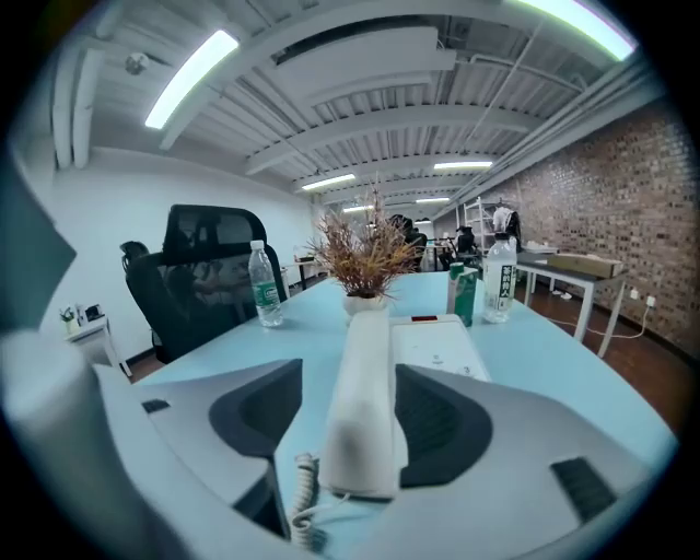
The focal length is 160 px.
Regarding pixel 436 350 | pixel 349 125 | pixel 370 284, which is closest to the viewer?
pixel 436 350

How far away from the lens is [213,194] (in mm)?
2008

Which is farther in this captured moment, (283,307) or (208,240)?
(283,307)

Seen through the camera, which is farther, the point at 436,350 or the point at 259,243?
the point at 259,243

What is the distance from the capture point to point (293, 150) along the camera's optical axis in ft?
7.188

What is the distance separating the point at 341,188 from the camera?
171.69 inches

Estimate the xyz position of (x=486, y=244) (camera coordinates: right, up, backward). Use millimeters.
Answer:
(3325, 863, -3374)

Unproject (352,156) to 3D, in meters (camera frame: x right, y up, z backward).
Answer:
(0.029, 2.615, -3.056)

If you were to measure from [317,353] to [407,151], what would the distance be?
417.3 centimetres

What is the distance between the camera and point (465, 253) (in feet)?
9.952

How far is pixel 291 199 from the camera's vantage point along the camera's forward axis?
3.860m

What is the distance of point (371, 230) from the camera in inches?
11.22

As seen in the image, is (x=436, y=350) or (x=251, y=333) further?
(x=251, y=333)

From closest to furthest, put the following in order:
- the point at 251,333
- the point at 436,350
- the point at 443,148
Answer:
the point at 436,350 → the point at 251,333 → the point at 443,148

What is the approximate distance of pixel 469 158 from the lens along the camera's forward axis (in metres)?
2.732

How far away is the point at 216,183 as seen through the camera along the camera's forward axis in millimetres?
2011

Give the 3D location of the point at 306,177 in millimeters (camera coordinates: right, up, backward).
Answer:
(-1102, 2516, -3639)

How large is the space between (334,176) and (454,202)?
11.961 feet

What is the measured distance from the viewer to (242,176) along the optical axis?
2.462 meters

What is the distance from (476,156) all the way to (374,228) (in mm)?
4525

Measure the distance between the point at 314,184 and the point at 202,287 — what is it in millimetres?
3868

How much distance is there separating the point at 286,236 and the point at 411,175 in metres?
3.777

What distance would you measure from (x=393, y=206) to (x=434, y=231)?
4.801ft
